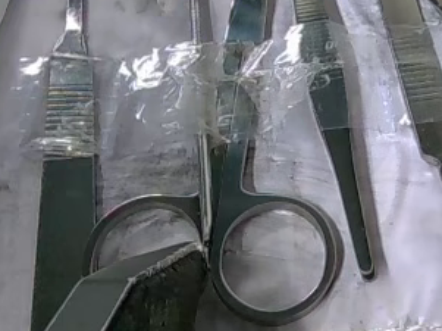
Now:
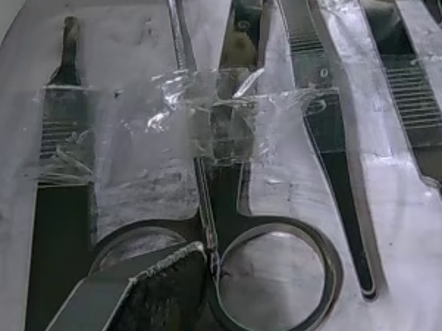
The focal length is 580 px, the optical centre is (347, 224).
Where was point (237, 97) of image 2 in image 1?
[242, 72]
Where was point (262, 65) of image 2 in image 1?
[268, 38]
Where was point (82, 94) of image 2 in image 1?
[87, 64]
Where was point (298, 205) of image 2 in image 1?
[301, 183]
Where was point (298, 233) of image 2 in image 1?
[301, 211]
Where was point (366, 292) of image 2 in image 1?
[365, 272]
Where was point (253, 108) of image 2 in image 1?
[258, 83]
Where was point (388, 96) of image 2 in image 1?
[393, 69]
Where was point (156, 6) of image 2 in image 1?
out of view
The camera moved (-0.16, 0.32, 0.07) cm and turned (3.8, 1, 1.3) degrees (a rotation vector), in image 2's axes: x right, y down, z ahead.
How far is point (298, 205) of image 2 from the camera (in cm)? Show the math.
In image 1: (301, 183)
Lens distortion: small
Corrected for the turn = (301, 183) rotated by (-3.8, -1, -1.3) degrees = (290, 223)
Disparity in y = 223 - 205 = 18 px
Pixels from centre = 223 - 224 = -1 px
Depth = (focal length · move down - pixels from centre · move ahead) / disparity = (580 · 0.32 - (-1) · 0.07) / 18 = (185.6 - (-0.07)) / 18 = 185.67 / 18 = 10.3 cm
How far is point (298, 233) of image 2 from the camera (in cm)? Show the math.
In image 1: (301, 211)
Lens distortion: small
Corrected for the turn = (301, 211) rotated by (-3.8, -1, -1.3) degrees = (291, 251)
Disparity in y = 251 - 233 = 18 px
Pixels from centre = 251 - 224 = 27 px
Depth = (focal length · move down - pixels from centre · move ahead) / disparity = (580 · 0.32 - 27 · 0.07) / 18 = (185.6 - 1.89) / 18 = 183.71 / 18 = 10.2 cm
